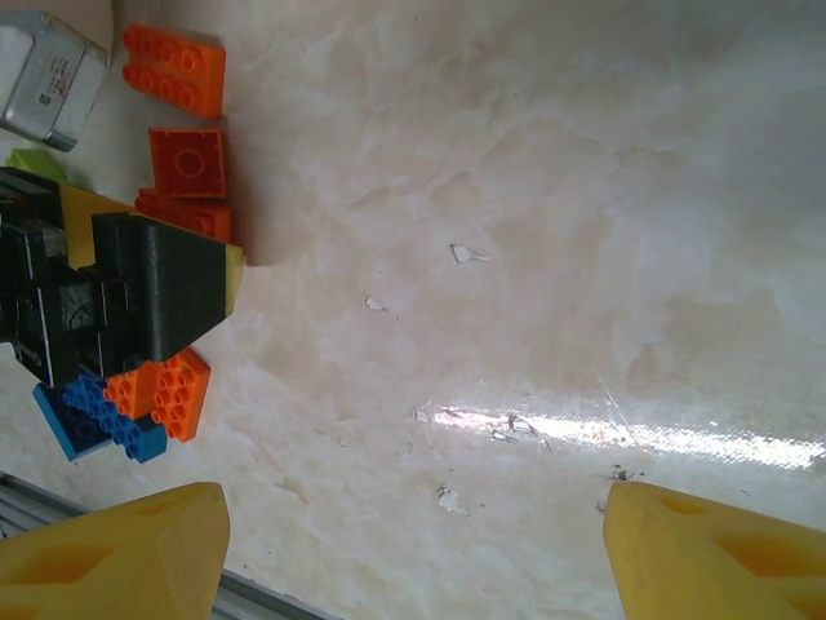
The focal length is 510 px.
Question: After mirroring the image left-to-right, would the orange brick located at (176, 70) sit to the right or left of the lime green lego located at (39, 160)?
Answer: left

Question: Would you disagree or agree with calling it a mistake to say the orange brick located at (176, 70) is left of the gripper from the camera's view?
Answer: disagree

